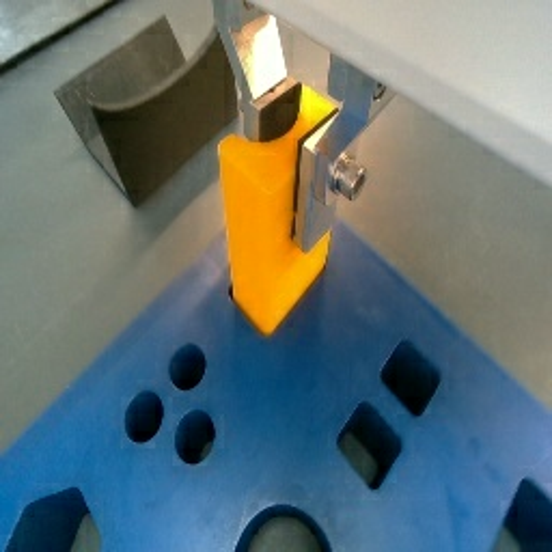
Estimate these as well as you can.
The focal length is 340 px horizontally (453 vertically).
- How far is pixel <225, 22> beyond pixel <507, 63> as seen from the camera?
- 2.1 in.
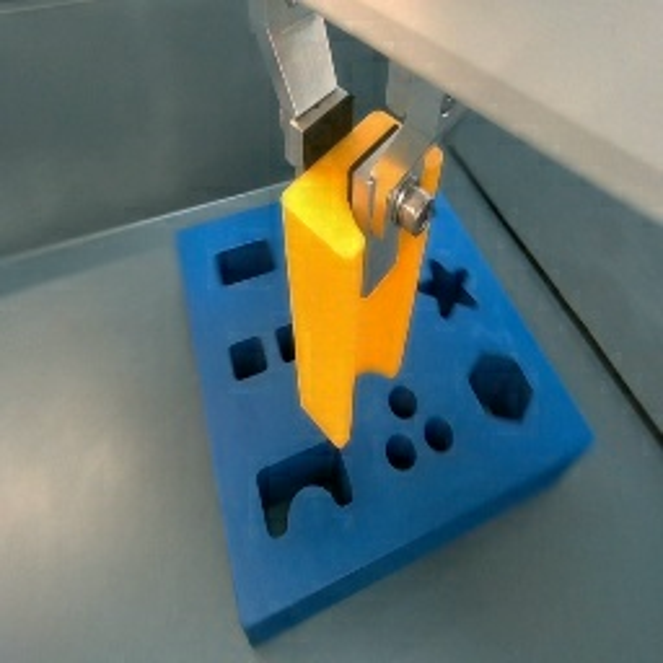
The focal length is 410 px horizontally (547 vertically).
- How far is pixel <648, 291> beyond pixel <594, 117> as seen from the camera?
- 9.8 in.
